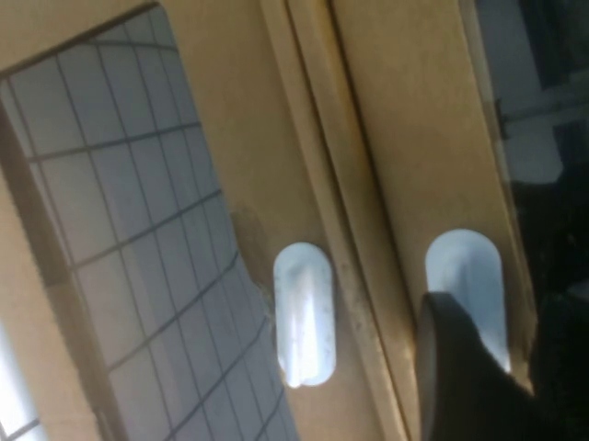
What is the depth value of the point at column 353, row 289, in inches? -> The camera is separated from the point at column 353, row 289 by 5.8 in.
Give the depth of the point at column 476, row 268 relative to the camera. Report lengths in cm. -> From the viewpoint of this photo, the point at column 476, row 268 is 12.9 cm away.
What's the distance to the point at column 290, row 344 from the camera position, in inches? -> Along the camera's viewing axis, the point at column 290, row 344 is 6.1 in out.
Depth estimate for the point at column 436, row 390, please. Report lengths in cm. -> The distance from the camera to the point at column 436, row 390 is 7.4 cm.
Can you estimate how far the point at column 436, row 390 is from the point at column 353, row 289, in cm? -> The distance separating the point at column 353, row 289 and the point at column 436, row 390 is roughly 7.3 cm.
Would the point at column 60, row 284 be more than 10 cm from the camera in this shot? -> Yes
